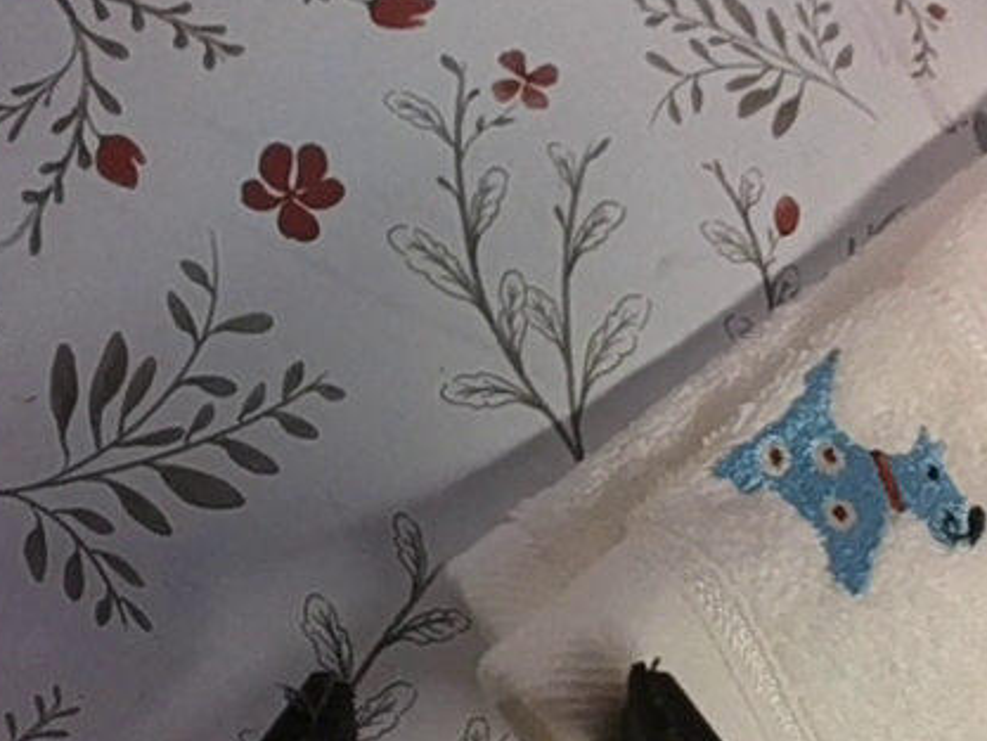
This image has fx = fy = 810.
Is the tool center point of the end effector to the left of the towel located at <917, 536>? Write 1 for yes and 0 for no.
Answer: 1
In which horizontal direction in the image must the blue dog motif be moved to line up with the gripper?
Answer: left
